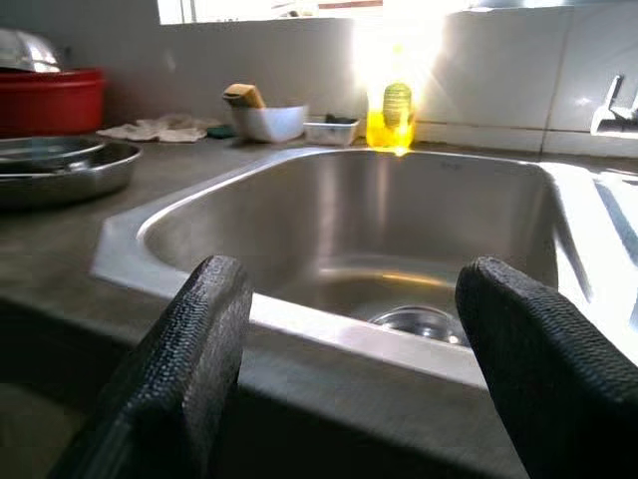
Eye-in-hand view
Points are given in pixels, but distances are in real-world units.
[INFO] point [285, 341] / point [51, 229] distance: 239 mm
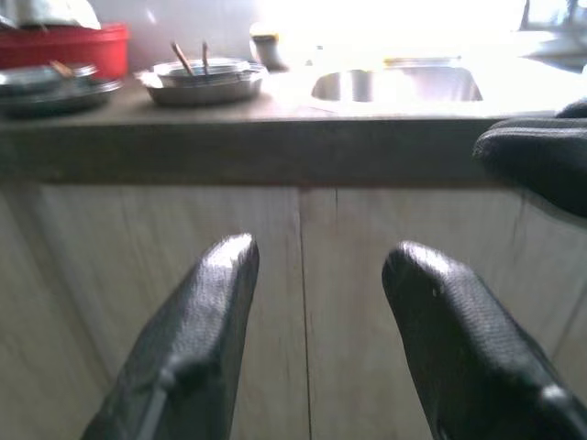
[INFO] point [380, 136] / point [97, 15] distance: 858 mm
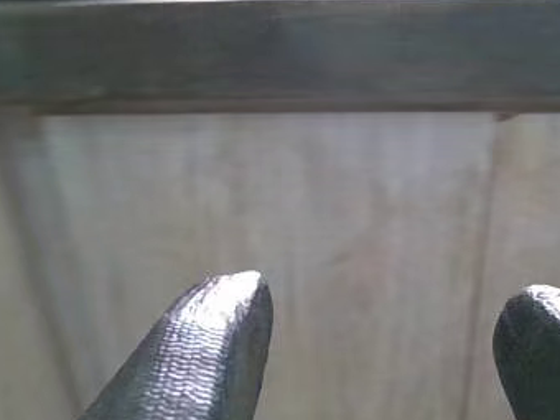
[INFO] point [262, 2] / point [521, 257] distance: 314 mm
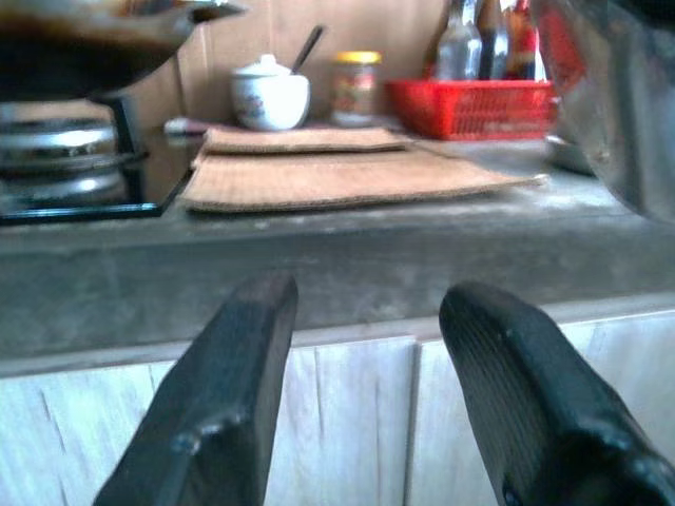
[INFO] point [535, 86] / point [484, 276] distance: 419 mm
